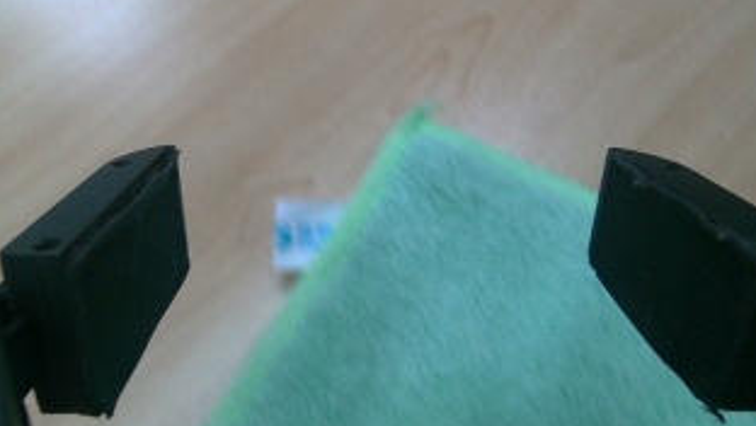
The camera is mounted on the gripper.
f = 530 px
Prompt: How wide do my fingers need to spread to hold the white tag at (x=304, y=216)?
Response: 1.7 centimetres.

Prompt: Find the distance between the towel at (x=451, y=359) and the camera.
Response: 14.8 centimetres.

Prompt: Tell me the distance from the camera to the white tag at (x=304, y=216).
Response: 16.9 centimetres.

